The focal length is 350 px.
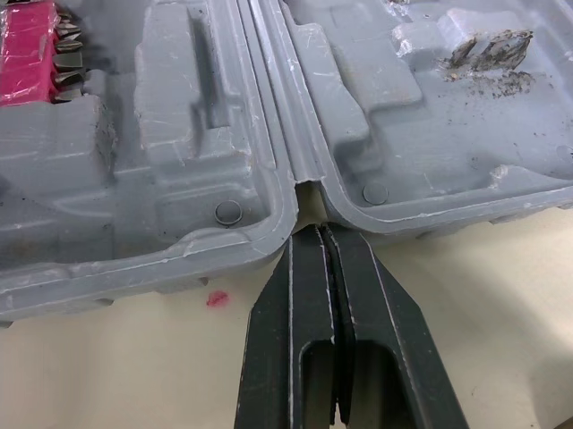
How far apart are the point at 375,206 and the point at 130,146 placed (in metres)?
0.075

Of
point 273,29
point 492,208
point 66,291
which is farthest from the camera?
point 273,29

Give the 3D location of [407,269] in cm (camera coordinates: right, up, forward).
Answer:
(3.6, -1.8, 10.7)

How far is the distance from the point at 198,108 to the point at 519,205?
0.096 meters

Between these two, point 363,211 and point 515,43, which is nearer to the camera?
point 363,211

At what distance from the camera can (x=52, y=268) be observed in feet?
0.250

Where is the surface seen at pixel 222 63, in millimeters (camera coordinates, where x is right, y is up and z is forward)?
(-20, 46, 110)

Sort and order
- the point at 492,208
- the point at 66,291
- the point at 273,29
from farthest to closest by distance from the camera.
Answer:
the point at 273,29 > the point at 492,208 > the point at 66,291

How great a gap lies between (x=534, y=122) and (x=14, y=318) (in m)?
0.165

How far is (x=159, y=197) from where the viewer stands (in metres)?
0.103

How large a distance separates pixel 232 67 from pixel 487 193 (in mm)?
83

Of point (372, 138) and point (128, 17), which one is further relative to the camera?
point (128, 17)

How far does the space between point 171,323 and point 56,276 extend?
0.034 meters

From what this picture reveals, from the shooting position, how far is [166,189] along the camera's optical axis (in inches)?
4.07

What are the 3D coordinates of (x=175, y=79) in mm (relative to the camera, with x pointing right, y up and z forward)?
(-34, 40, 108)

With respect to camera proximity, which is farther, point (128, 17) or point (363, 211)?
point (128, 17)

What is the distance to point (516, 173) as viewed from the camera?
0.332 feet

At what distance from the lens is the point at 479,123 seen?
0.123m

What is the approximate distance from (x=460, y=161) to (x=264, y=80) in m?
0.068

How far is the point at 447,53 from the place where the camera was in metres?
0.128

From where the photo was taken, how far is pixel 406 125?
0.119 metres

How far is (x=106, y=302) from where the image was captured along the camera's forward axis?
86 mm

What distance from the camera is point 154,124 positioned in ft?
0.329
